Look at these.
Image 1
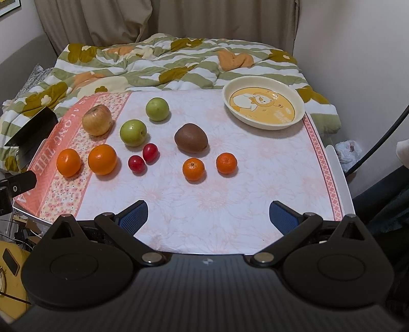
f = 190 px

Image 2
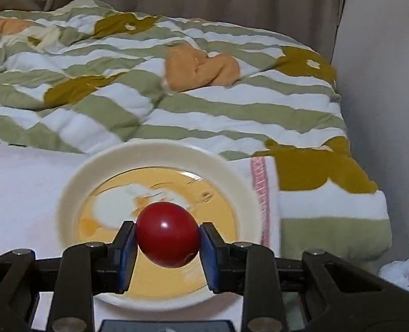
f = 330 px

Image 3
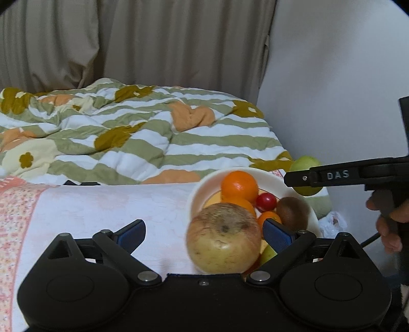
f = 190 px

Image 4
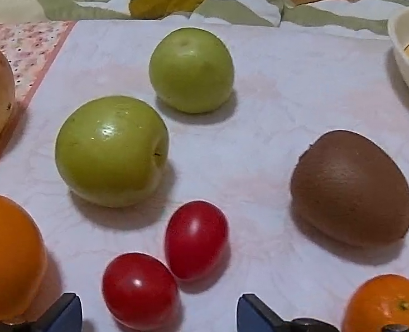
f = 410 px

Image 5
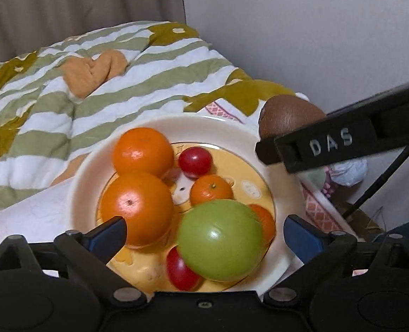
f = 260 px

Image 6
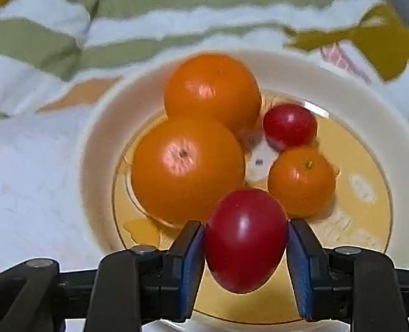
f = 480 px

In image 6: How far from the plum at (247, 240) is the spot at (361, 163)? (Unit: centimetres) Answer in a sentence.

The actual distance between the spot at (361, 163) and the plum at (247, 240) is close to 17.0 cm.

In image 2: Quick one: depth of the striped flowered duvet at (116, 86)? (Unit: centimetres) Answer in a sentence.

The photo places the striped flowered duvet at (116, 86) at a depth of 75.1 cm.

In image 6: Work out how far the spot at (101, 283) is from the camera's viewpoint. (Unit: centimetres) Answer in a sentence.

The spot at (101, 283) appears at a camera distance of 9.6 cm.

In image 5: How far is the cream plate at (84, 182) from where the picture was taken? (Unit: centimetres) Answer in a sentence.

The range from the camera to the cream plate at (84, 182) is 22.0 cm.

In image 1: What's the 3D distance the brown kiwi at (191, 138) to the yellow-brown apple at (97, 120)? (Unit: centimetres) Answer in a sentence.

From the brown kiwi at (191, 138) to the yellow-brown apple at (97, 120) it is 20.9 cm.

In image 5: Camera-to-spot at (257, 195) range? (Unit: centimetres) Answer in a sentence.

Seen from the camera, the spot at (257, 195) lies at a depth of 24.0 cm.

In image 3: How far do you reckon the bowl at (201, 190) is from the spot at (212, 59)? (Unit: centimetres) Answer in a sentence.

The distance separating the bowl at (201, 190) and the spot at (212, 59) is roughly 119.0 cm.

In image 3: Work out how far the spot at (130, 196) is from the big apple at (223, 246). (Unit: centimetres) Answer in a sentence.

As the crow flies, the spot at (130, 196) to the big apple at (223, 246) is 18.8 cm.

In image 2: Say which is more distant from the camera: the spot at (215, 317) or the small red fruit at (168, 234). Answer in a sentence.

Between the spot at (215, 317) and the small red fruit at (168, 234), the object deeper in the scene is the spot at (215, 317).

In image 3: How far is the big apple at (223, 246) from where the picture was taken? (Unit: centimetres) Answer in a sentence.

The photo places the big apple at (223, 246) at a depth of 14.4 cm.

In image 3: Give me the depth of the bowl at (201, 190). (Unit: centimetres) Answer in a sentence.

The distance from the camera to the bowl at (201, 190) is 26.8 cm.

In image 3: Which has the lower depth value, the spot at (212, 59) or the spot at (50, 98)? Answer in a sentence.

Between the spot at (212, 59) and the spot at (50, 98), the one that comes first in depth is the spot at (50, 98).

